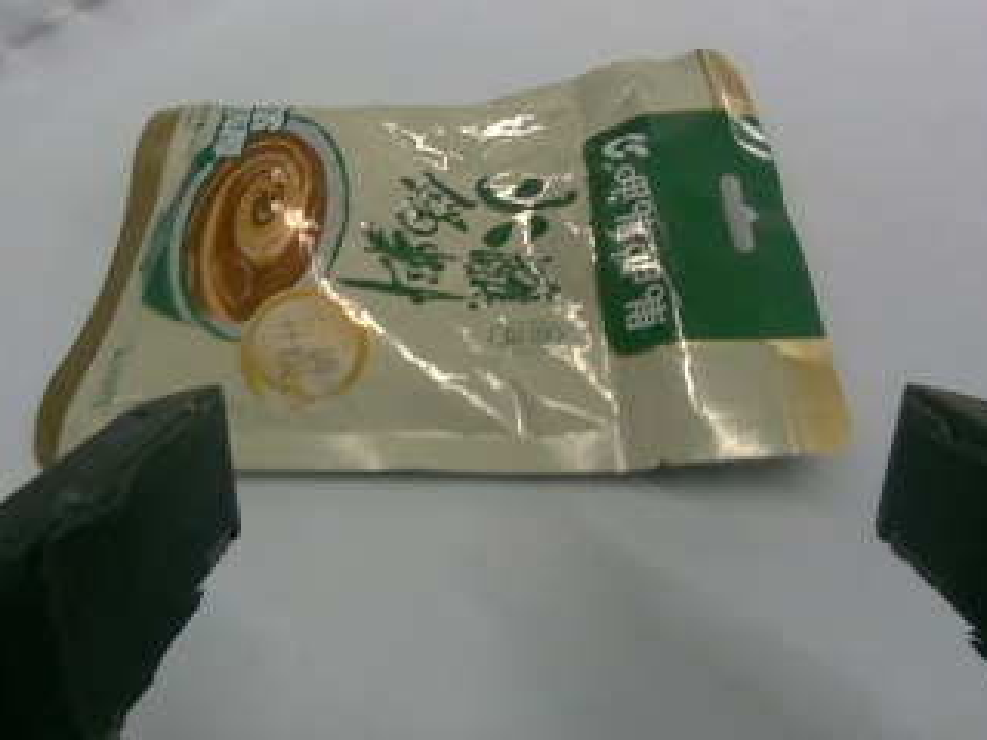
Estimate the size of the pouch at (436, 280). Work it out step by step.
Physical size ≈ 17.3 cm
Endpoints: (94, 310), (801, 249)
Size in pixels = √((801 − 94)² + (310 − 249)²) = 710 px
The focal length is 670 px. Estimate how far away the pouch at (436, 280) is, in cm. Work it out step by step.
Distance from the camera = focal length × physical size ÷ size in pixels = 670 × 17.3 ÷ 710 = 16.3 cm
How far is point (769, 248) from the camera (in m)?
0.152
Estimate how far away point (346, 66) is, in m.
0.235
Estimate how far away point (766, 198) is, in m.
0.160
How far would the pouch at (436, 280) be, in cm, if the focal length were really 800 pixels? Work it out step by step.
Distance from the camera = focal length × physical size ÷ size in pixels = 800 × 17.3 ÷ 710 = 19.5 cm
